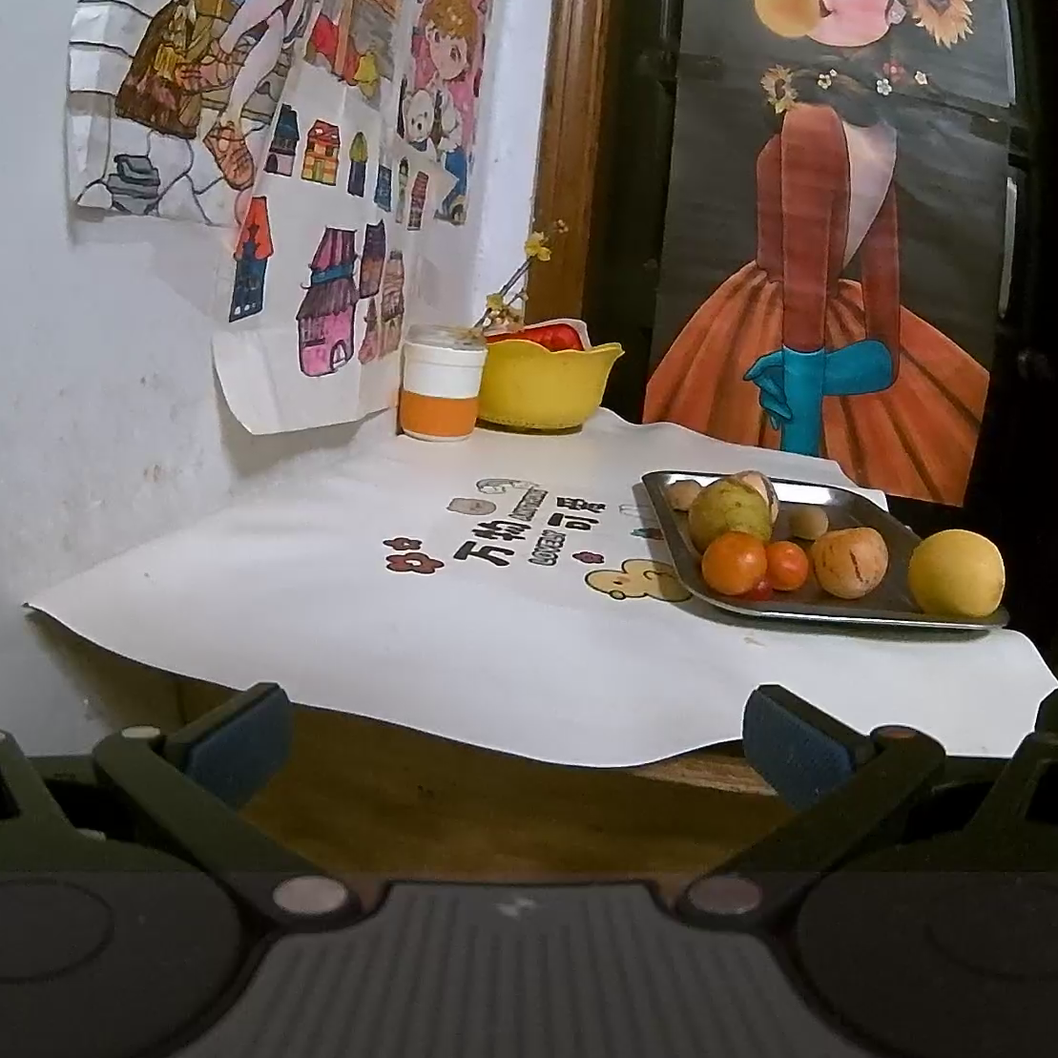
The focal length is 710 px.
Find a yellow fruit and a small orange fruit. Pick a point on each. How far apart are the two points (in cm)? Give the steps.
Yellow fruit: pixel (953, 570), depth ≈ 33.1 cm
Small orange fruit: pixel (736, 565), depth ≈ 33.2 cm
Gap in the image plane ≈ 13.0 cm
Depth gap = 33.2 - 33.1 = 0.1 cm
Straight-line distance = √(gap in the image plane² + depth gap²) = √(13.0² + 0.1²) = 13.0 cm
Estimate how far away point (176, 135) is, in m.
0.298
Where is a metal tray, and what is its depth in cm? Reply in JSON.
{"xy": [847, 508], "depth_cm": 56.8}
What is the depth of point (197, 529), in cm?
37.1
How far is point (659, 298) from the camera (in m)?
1.076
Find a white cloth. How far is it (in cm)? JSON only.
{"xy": [519, 655], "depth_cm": 28.5}
